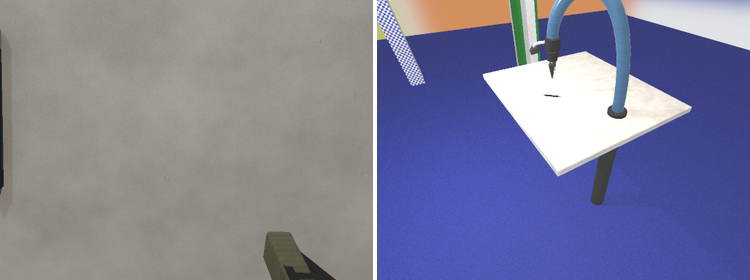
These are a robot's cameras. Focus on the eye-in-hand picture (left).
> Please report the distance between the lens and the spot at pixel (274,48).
19.9 cm
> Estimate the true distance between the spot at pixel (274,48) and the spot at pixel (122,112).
7.9 cm
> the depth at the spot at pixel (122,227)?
23.3 cm
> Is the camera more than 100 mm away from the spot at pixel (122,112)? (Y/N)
Y
